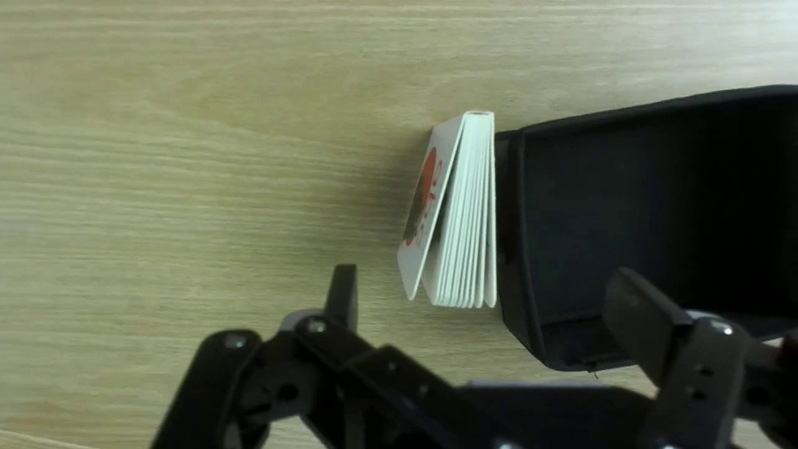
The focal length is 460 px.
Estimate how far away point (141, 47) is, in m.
0.28
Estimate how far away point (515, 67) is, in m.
0.29
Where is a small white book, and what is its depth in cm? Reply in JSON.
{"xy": [447, 247], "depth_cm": 20.7}
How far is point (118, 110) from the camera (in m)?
0.28
